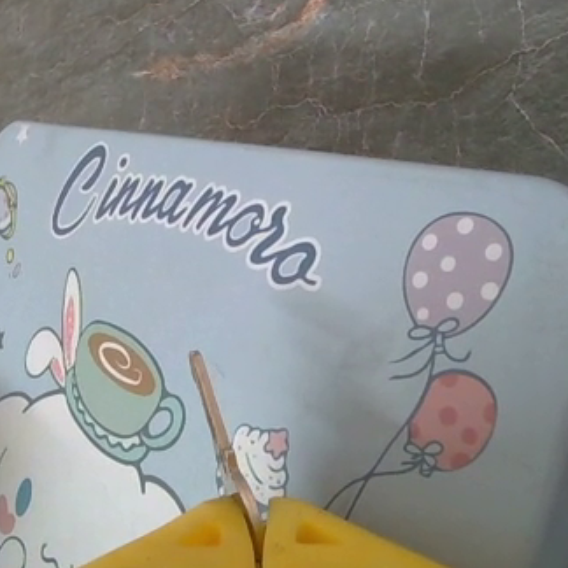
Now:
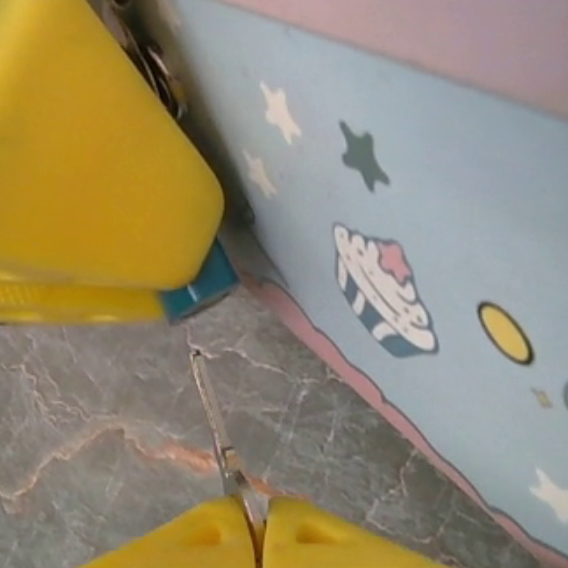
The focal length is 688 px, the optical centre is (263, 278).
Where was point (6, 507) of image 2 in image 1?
out of view
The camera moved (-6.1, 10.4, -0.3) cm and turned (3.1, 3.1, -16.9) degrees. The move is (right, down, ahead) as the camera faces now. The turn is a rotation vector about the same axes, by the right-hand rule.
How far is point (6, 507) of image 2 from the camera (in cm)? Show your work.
Match in image 1: out of view, so can't triangulate
Depth by eye ≈ 21.1 cm
